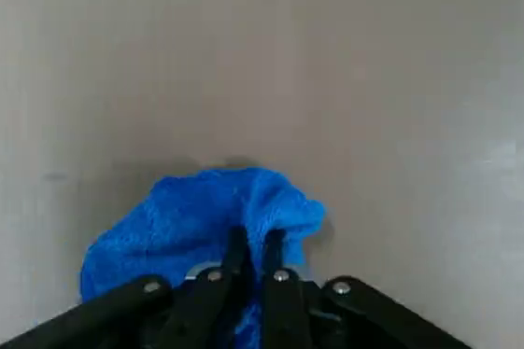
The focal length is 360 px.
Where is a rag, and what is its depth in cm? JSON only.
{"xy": [202, 217], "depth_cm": 14.9}
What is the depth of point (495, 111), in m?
0.18
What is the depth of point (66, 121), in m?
0.16
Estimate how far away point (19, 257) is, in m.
0.16
